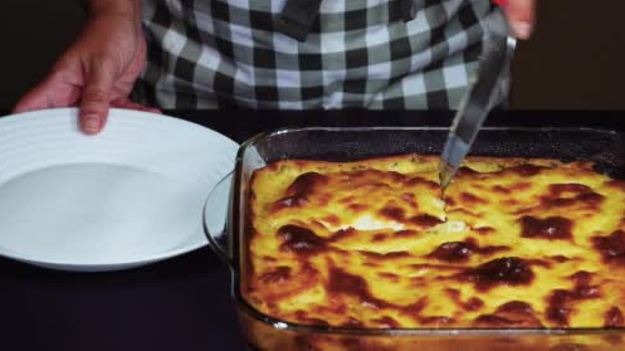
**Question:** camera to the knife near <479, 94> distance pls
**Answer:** approx. 1.16 metres

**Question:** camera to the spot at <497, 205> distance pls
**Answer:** approx. 1.26 metres

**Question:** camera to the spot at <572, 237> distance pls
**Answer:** approx. 1.22 metres

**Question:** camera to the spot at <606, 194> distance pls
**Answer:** approx. 1.30 metres

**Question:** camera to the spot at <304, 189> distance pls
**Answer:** approx. 1.28 metres

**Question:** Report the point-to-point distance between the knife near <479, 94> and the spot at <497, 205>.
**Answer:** approx. 0.14 metres

